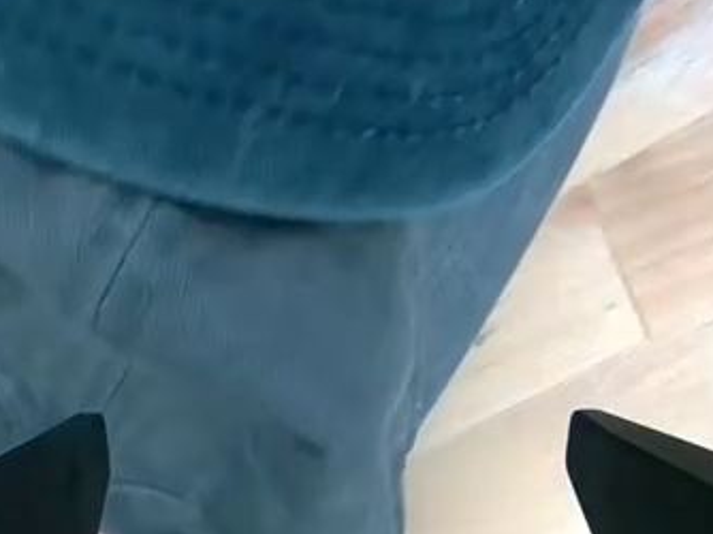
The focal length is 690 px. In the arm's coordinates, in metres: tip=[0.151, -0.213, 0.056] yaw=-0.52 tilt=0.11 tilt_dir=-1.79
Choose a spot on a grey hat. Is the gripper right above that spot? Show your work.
Grey hat: at (287, 69)
Spot straight below the gripper: (329, 432)
Offset right in the image ≈ -0.007 m
Offset up in the image ≈ 0.054 m
Image right, in the arm's axes = (cos(yaw), sin(yaw)) = (cos(-0.52), sin(-0.52)) = (0.868, -0.497)
Image up, in the arm's axes = (-sin(yaw), cos(yaw)) = (0.497, 0.868)
Move = offset right × image right + offset up × image up = -0.007 × (0.868, -0.497) + 0.054 × (0.497, 0.868) = (0.021, 0.050) m
Goal = tip + move = (0.151, -0.213) + (0.021, 0.050) = (0.172, -0.163) m
Length of the move = √(0.021² + 0.050²) = 0.054 m
Lined up (within 0.02 m)? 0.054 ≥ 0.02, so no
